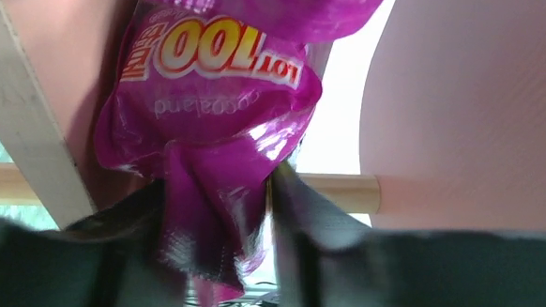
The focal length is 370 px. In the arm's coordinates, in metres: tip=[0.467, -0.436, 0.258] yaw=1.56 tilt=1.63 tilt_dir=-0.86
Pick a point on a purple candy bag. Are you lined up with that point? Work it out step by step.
Purple candy bag: pixel (213, 101)
Going straight down, the gripper lands at: (234, 155)
Error right in the picture ≈ 0.061 m, after correcting for the viewing angle (in raw pixels, the point is left of the landing spot)
Error up in the picture ≈ -0.030 m, after correcting for the viewing angle (in raw pixels, the point is above the landing spot)
Picture right, in the arm's axes = (cos(yaw), sin(yaw)) = (cos(1.56), sin(1.56)) = (0.011, 1.000)
Picture up, in the arm's axes = (-sin(yaw), cos(yaw)) = (-1.000, 0.011)
Move = error right × picture right + error up × picture up = 0.061 × (0.011, 1.000) + (-0.030) × (-1.000, 0.011) = (0.031, 0.061) m
Goal = tip + move = (0.467, -0.436) + (0.031, 0.061) = (0.498, -0.375) m
Distance to move = √(0.031² + 0.061²) = 0.068 m
Lined up (within 0.02 m)? 0.068 ≥ 0.02, so no
